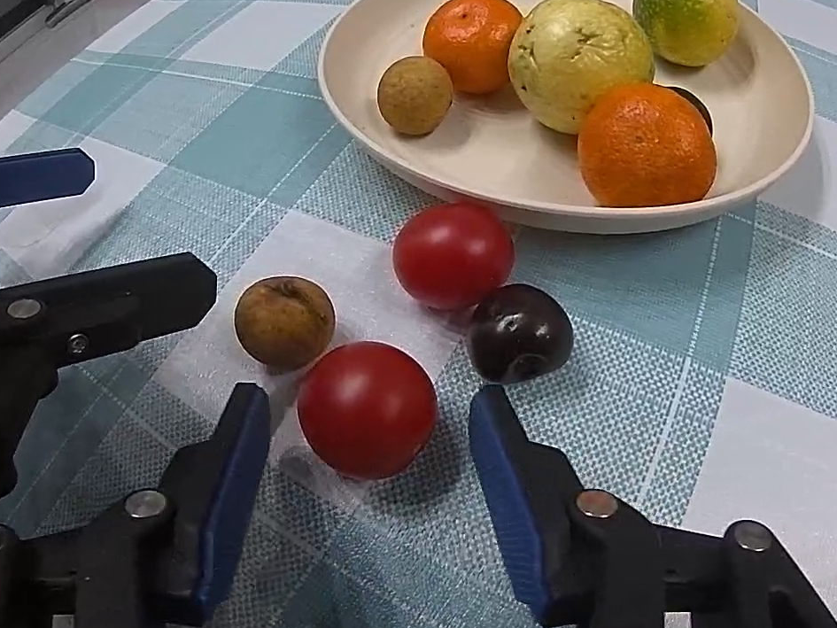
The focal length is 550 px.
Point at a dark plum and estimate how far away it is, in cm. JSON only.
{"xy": [521, 333], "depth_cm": 12.1}
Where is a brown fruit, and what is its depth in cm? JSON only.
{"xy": [285, 321], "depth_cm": 13.6}
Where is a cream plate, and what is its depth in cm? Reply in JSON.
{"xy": [775, 98], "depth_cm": 16.1}
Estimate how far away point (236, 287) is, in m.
0.175
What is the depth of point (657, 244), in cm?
15.3
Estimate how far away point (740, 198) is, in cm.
12.4
